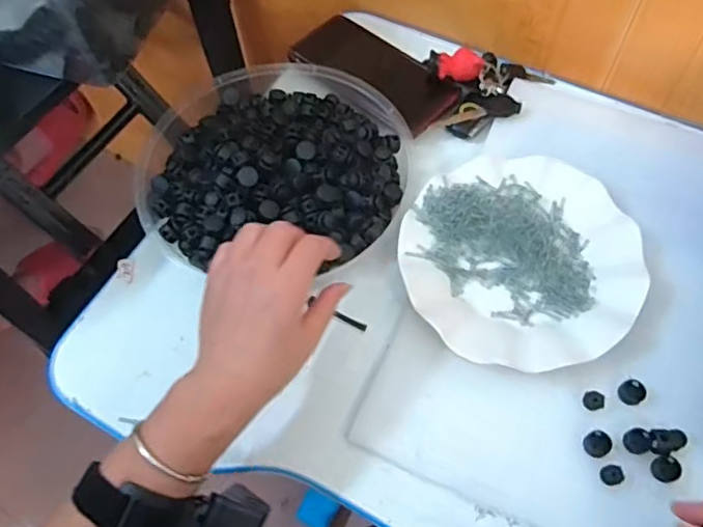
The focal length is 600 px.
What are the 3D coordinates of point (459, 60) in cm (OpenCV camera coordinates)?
(10.0, -18.8, 56.0)

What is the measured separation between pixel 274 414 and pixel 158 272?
6.27 inches

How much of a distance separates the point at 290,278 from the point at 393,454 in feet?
0.500

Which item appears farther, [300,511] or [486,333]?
[300,511]

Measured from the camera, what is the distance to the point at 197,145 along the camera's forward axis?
0.529m

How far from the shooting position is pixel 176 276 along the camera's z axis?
19.92 inches

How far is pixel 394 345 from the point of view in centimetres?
46.3

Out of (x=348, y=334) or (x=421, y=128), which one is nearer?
(x=348, y=334)

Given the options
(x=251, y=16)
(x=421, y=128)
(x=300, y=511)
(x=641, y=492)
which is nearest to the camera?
(x=641, y=492)

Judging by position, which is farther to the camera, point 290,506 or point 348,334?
point 290,506

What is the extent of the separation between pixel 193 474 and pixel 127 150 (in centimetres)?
91.1

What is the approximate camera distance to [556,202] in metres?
0.500

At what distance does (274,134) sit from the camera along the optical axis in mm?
535

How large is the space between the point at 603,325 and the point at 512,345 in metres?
0.070

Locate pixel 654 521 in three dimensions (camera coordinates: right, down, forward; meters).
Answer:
(0.201, 0.170, 0.400)

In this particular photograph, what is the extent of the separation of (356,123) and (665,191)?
27.1 cm

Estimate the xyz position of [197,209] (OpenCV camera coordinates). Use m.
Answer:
(-0.127, -0.045, 0.497)

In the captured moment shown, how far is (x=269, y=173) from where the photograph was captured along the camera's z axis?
1.662 ft

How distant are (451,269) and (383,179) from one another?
0.096 meters

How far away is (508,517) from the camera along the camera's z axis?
0.406 meters

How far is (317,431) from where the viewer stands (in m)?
0.434

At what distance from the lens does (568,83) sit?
594 mm

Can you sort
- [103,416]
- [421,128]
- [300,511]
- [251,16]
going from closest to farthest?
[103,416] < [421,128] < [251,16] < [300,511]
